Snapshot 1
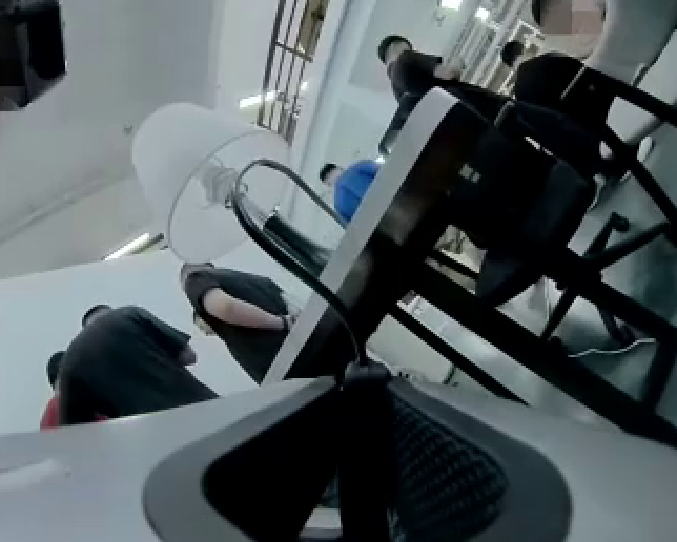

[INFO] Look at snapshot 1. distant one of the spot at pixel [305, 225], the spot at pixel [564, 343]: the spot at pixel [305, 225]
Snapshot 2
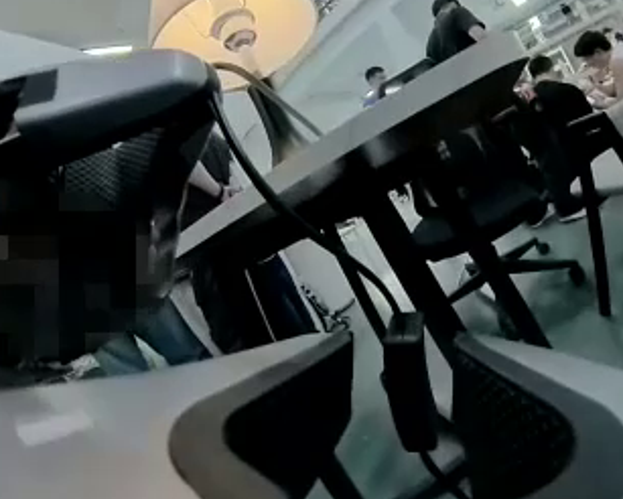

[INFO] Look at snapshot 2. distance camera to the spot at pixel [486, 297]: 1.28m
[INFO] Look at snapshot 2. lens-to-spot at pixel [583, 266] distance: 0.94m
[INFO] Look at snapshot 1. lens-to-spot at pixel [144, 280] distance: 2.26m
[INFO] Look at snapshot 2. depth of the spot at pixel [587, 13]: 1.42m
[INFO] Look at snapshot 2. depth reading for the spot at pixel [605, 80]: 1.13m
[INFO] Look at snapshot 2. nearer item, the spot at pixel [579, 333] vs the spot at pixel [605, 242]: the spot at pixel [579, 333]
